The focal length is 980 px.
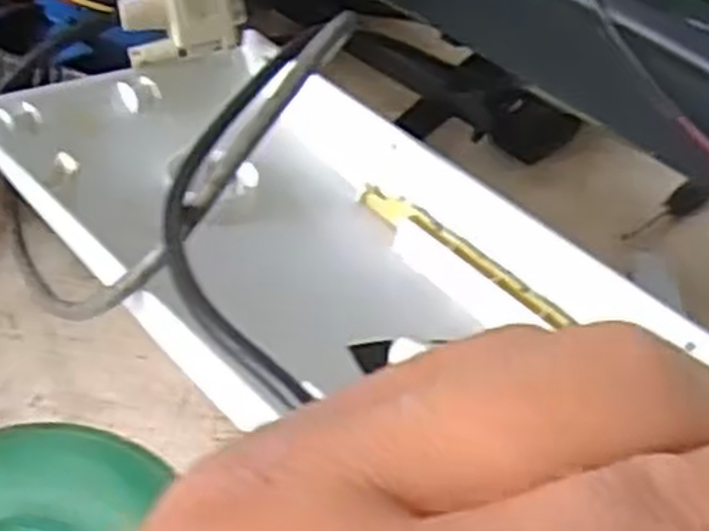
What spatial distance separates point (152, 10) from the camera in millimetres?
314

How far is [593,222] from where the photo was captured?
1.193 ft

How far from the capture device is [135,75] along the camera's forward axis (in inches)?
12.63

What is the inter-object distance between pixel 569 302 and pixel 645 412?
0.181 metres

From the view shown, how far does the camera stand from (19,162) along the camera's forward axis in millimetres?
278

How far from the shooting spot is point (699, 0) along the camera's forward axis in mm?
235

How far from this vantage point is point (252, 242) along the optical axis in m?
0.286

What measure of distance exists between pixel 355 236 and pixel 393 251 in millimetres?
12

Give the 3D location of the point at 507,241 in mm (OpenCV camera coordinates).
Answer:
(46, -7, 295)

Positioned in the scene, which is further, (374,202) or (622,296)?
(374,202)

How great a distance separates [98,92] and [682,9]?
0.583ft

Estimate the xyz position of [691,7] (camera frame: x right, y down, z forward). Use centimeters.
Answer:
(8.1, -6.2, 23.6)

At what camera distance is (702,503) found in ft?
0.318

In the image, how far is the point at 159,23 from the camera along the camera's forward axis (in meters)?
0.317

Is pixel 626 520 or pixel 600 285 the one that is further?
pixel 600 285

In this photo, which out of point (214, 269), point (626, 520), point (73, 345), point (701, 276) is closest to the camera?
point (626, 520)

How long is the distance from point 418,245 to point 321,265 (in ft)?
0.107

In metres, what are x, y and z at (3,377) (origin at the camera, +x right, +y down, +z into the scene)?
(-0.105, 0.033, 0.291)

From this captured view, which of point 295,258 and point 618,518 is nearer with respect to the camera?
point 618,518

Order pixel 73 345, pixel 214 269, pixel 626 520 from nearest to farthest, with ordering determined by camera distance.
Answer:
pixel 626 520 → pixel 214 269 → pixel 73 345

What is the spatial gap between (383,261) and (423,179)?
3.1cm

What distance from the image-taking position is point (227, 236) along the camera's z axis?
0.283m
